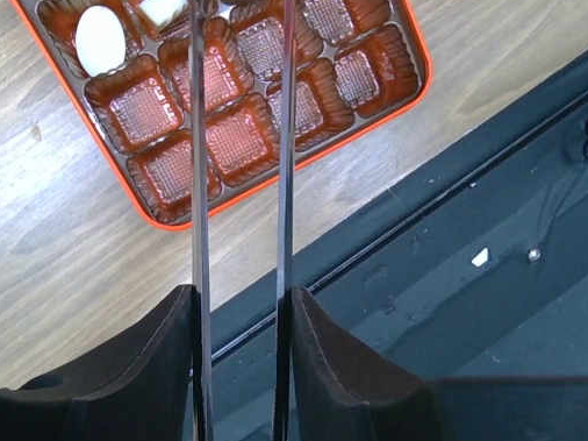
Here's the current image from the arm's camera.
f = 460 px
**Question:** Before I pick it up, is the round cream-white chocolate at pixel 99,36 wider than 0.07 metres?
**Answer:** No

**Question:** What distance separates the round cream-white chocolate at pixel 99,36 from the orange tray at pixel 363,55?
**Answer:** Approximately 0.162 metres

